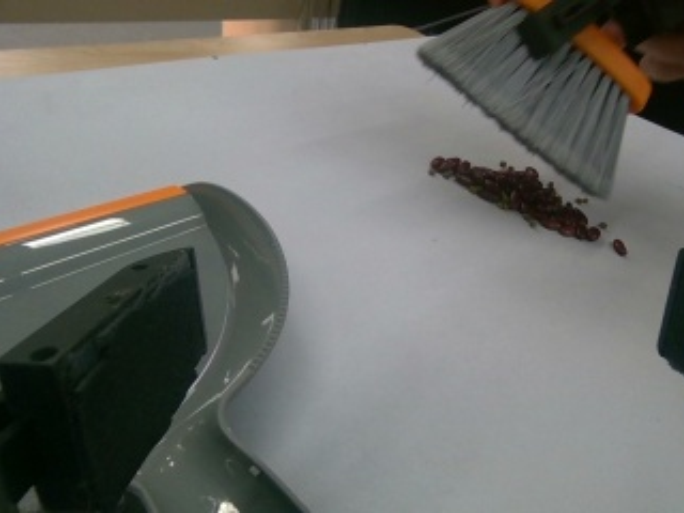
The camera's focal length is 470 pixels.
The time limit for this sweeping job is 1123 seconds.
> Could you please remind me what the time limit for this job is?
The time limit for this job is 1123 seconds.
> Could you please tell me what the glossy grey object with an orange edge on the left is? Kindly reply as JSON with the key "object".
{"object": "dustpan"}
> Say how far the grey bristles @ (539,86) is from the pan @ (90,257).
~24.9 centimetres
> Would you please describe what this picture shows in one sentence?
A brush is held above a small pile of dark red beans and smaller bits on a white surface, with a grey and orange dustpan on the left.
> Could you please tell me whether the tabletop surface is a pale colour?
Yes, it is pale.
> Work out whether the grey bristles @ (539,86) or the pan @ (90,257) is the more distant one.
the grey bristles
